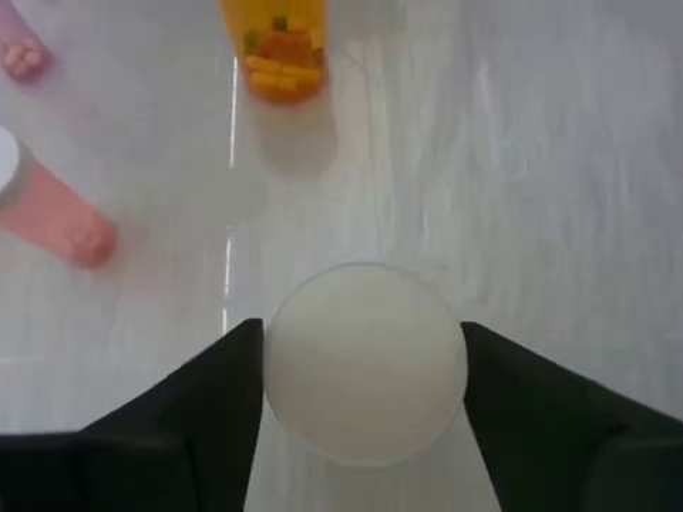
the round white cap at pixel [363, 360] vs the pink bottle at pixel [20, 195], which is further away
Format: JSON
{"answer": "pink bottle"}
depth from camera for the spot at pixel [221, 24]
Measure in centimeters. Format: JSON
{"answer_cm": 21.1}
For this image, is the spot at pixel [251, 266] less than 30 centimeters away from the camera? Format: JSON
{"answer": true}
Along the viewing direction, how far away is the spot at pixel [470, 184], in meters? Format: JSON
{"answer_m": 0.186}
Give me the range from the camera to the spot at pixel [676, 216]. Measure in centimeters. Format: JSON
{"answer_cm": 18.1}
